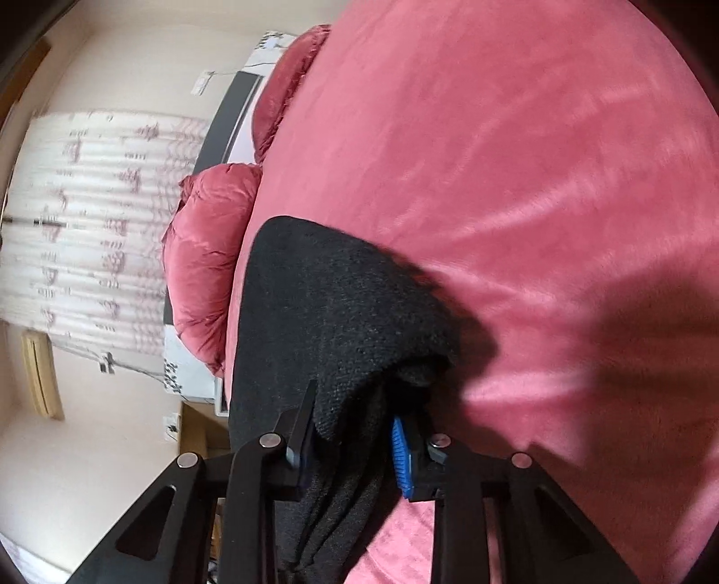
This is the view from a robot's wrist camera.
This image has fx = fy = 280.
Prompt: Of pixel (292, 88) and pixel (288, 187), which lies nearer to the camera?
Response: Pixel (288, 187)

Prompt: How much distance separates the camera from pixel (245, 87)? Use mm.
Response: About 1388 mm

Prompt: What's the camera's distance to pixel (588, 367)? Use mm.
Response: About 68 mm

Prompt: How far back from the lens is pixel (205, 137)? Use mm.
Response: About 1414 mm

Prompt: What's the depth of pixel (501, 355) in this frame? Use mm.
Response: About 100 mm

